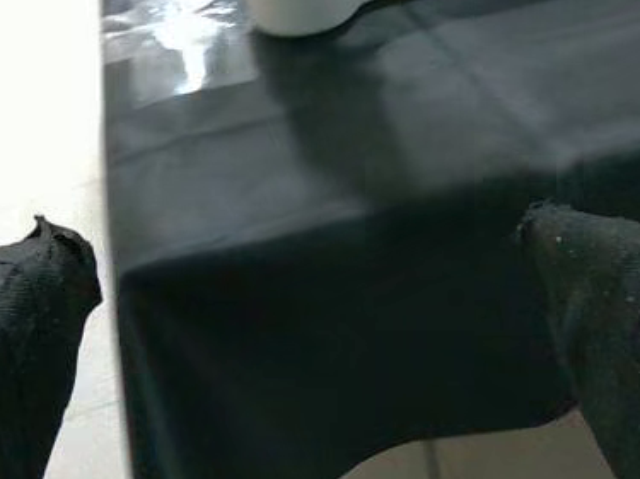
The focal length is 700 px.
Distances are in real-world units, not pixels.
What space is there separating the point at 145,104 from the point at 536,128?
151mm

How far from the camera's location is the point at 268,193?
0.740ft

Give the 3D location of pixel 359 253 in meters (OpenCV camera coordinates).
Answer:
(0.012, 0.004, 0.215)

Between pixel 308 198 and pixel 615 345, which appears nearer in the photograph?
pixel 615 345

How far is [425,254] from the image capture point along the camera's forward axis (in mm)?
218

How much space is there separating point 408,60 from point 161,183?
108mm

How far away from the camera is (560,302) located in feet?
0.320

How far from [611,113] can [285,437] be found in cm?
15.3

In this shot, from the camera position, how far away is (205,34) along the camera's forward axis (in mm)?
314

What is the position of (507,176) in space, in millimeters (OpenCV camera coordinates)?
(57, -20, 218)

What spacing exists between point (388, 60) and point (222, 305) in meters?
0.121

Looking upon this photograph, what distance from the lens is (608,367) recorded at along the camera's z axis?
0.087m

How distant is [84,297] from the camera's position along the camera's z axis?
9.6cm

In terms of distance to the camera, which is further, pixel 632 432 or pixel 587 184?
pixel 587 184

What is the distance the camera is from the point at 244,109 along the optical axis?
0.263m

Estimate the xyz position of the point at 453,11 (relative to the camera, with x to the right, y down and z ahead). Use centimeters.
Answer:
(5.6, -9.6, 29.1)

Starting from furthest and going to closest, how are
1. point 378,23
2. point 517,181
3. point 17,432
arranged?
1. point 378,23
2. point 517,181
3. point 17,432

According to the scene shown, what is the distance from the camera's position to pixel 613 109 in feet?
0.763

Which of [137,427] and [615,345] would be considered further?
[137,427]

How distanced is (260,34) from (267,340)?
0.149 metres

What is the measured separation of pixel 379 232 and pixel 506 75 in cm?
8.5

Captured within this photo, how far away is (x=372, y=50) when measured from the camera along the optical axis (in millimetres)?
279

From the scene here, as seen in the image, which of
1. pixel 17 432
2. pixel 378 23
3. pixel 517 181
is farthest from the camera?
pixel 378 23
